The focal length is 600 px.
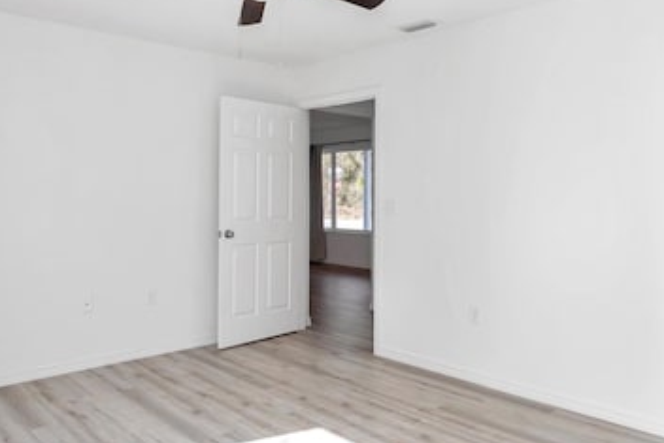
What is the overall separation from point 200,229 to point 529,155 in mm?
2592

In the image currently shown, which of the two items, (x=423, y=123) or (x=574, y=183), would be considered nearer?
(x=574, y=183)

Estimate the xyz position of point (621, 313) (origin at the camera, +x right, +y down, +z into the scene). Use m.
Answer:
(1.63, 0.51, 3.71)

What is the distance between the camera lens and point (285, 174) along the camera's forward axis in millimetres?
5446

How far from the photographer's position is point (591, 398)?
151 inches

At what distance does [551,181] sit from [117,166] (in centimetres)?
303

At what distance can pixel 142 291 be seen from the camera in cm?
460

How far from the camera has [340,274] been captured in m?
9.42

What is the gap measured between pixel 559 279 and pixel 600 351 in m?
0.46

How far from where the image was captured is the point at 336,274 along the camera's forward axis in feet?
30.9

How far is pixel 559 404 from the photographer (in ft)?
12.9

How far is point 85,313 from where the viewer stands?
169 inches

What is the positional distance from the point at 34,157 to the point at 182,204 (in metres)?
1.24

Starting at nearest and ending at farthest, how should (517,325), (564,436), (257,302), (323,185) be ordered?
(564,436)
(517,325)
(257,302)
(323,185)

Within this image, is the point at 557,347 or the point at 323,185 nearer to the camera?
the point at 557,347

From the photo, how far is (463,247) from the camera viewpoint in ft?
14.4

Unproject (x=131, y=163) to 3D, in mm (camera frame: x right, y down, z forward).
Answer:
(-1557, -453, 4486)

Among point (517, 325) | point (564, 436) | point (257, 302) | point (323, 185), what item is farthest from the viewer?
point (323, 185)

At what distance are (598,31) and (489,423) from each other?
93.4 inches

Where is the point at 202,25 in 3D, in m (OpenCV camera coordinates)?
(-0.93, -1.41, 4.15)

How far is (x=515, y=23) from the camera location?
159 inches

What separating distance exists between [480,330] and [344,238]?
5.93 meters
